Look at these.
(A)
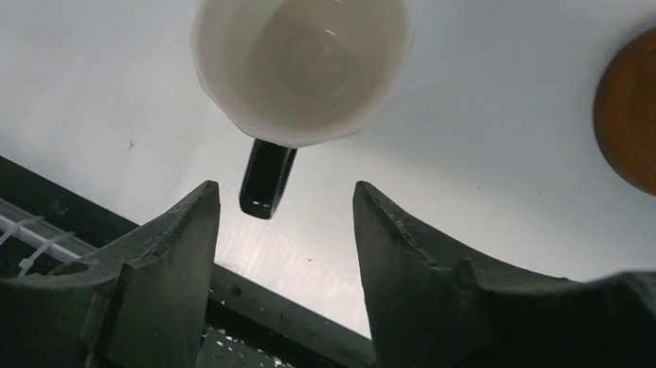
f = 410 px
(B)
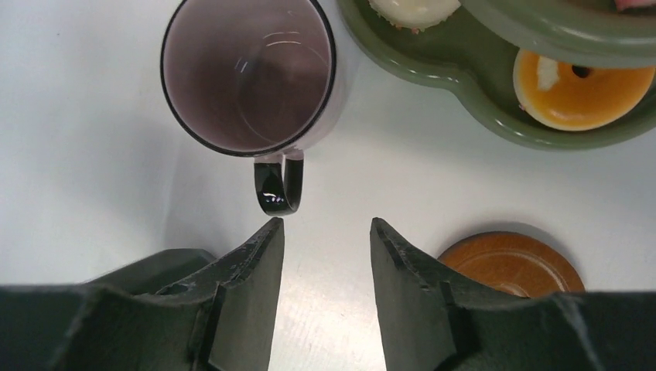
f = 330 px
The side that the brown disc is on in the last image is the right.
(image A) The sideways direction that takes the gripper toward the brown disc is right.
